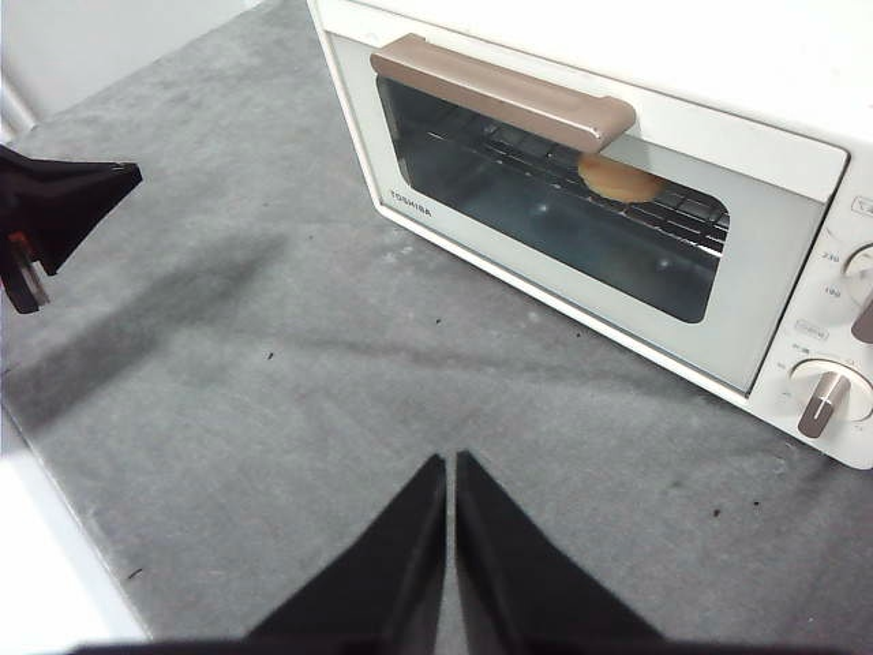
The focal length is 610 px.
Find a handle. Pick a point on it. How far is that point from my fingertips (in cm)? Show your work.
Where the fingertips would meet: pixel (452, 473), depth: about 12.3 cm
Handle: pixel (583, 122), depth: about 25.1 cm
Ahead = object depth - fingertip depth = 25.1 - 12.3 = 12.8 cm
Right of the fingertips: about 5.4 cm
Down from the fingertips: about -11.2 cm
Straight-line distance = sqrt(ahead^2 + right^2 + down^2) = sqrt(12.8^2 + 5.4^2 + (-11.2)^2) = 17.8 cm
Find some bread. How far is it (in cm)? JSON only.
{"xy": [610, 178], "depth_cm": 30.9}
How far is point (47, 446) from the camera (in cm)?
42.8
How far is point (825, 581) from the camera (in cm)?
30.6
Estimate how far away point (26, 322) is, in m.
0.51
